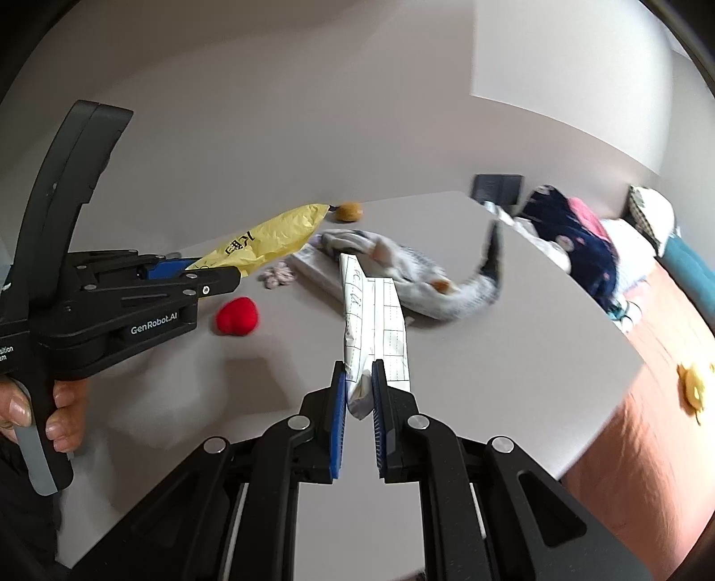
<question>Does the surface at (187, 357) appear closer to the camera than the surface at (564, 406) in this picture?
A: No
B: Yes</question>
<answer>A: No</answer>
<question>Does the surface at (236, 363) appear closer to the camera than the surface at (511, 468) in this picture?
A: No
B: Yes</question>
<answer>A: No</answer>
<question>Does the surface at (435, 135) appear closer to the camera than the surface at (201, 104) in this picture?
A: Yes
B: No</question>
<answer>B: No</answer>
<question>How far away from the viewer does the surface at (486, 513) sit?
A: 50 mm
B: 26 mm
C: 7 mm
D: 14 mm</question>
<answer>A: 50 mm</answer>
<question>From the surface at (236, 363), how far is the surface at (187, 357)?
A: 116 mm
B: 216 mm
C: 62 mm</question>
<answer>C: 62 mm</answer>
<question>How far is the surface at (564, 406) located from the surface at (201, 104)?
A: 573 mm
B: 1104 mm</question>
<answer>A: 573 mm</answer>
